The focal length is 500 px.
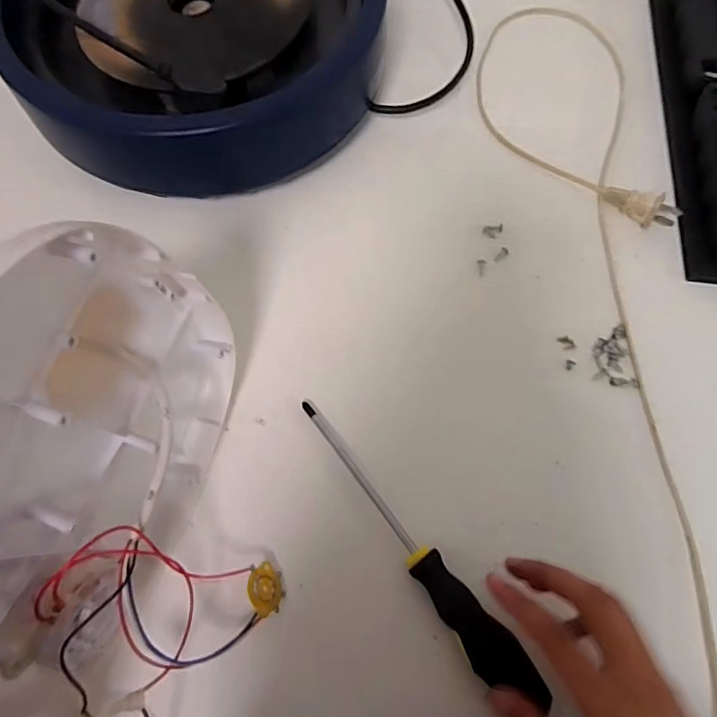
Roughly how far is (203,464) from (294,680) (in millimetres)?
143

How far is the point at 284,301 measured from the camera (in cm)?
38.2

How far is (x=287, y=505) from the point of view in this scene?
0.334 m

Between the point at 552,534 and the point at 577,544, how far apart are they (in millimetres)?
16

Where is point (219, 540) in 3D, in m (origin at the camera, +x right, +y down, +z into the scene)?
(-0.089, 0.117, 0.323)

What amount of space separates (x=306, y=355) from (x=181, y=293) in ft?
0.345

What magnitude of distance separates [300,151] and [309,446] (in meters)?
0.227

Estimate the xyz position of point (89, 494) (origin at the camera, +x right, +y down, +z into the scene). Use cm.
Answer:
(-14.8, 7.5, 27.7)

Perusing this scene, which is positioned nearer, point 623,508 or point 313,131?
point 623,508

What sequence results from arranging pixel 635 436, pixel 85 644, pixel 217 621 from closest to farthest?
1. pixel 85 644
2. pixel 217 621
3. pixel 635 436

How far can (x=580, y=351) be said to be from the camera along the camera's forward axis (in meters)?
0.373

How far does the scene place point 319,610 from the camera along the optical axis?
0.311 m

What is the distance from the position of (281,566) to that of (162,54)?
14.70 inches

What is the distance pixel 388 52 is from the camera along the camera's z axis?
1.588 ft

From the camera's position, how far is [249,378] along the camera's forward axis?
0.362 meters

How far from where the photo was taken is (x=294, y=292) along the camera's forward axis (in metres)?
0.384

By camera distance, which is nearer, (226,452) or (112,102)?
(226,452)

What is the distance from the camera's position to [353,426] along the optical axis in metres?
0.364

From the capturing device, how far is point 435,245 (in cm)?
40.0

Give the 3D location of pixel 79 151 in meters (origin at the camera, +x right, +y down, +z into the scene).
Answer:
(-0.208, -0.154, 0.374)

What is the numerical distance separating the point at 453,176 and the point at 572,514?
0.905 ft

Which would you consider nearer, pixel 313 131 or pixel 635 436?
pixel 635 436

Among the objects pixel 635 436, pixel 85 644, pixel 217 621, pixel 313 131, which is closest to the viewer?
pixel 85 644
